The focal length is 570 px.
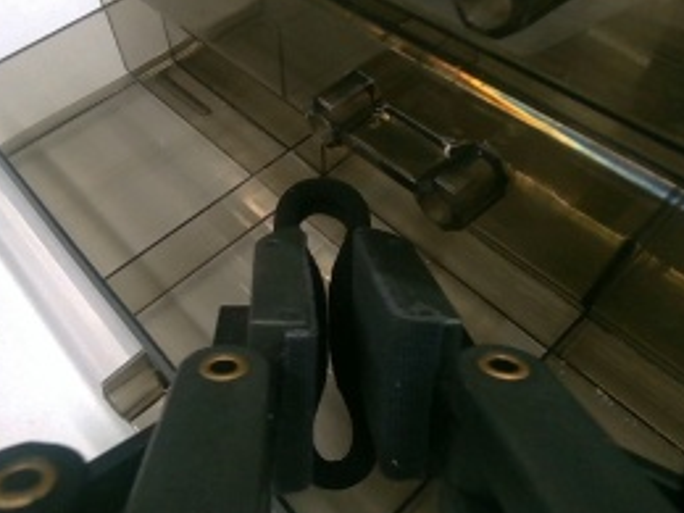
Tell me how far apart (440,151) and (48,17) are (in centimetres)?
18.6

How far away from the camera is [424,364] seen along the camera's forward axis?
7.1cm

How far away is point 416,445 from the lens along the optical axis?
7.4cm

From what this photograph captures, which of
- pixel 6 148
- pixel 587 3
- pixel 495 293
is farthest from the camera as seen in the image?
pixel 6 148

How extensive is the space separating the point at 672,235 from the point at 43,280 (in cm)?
13.3

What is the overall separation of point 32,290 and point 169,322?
0.128ft

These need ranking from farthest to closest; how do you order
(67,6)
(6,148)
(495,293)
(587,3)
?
(67,6)
(6,148)
(495,293)
(587,3)

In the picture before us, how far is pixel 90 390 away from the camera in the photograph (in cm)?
12.3

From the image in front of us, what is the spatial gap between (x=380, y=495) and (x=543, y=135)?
0.242ft

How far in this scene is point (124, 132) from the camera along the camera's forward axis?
0.166 meters

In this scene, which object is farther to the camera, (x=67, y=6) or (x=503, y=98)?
(x=67, y=6)

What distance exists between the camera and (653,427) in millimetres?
120

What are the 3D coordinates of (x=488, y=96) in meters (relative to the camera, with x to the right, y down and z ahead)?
(0.020, -0.023, 0.084)

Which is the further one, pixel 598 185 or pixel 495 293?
pixel 495 293

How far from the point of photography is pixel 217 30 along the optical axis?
0.127 m

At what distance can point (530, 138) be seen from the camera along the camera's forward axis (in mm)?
84

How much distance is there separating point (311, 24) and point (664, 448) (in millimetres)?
105

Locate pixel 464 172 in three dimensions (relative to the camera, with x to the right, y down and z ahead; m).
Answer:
(0.018, -0.013, 0.090)

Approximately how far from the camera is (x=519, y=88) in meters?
0.080

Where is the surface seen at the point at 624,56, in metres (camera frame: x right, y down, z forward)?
(0.031, -0.023, 0.068)

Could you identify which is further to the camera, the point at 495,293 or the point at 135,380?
the point at 495,293

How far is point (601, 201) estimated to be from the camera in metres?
0.082
